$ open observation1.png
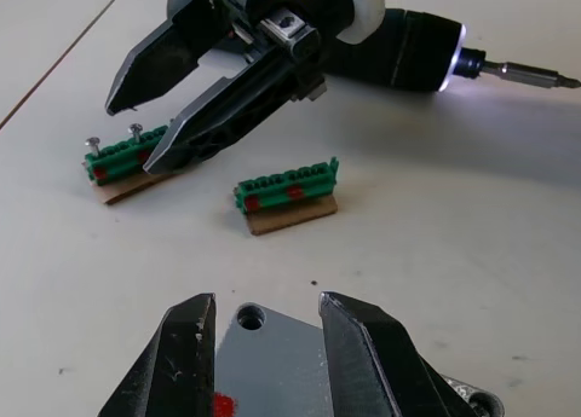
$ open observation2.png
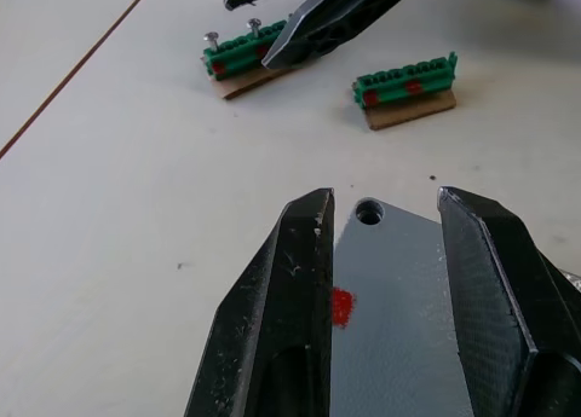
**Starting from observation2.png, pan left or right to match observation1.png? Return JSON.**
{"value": "right"}

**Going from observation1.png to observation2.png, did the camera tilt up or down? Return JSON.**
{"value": "down"}

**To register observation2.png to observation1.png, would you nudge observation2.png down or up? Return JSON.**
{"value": "down"}

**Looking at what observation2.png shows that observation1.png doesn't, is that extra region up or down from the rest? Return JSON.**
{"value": "down"}

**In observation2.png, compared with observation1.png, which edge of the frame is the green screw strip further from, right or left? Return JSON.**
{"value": "left"}

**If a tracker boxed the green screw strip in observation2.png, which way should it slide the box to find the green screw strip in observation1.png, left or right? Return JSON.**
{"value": "left"}

